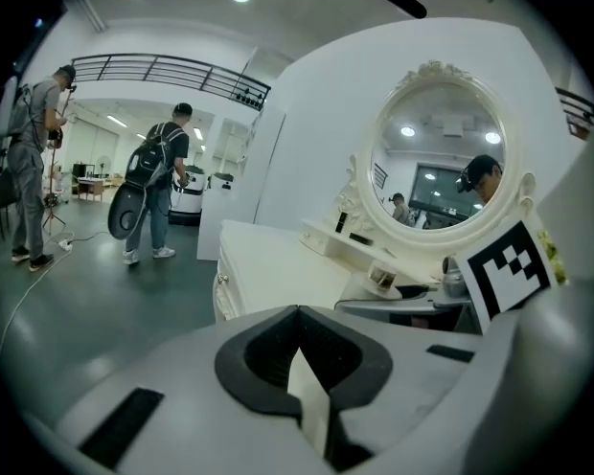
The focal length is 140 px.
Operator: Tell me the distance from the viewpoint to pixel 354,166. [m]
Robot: Around 0.521 meters.
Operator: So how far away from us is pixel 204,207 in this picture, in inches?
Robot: The depth is 52.5 inches.
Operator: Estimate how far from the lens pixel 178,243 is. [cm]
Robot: Estimated at 157.6 centimeters.
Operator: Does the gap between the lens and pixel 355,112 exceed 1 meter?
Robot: no
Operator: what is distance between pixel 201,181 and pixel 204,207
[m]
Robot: 1.240 meters
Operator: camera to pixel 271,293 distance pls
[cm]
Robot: Maybe 23.7 centimeters.
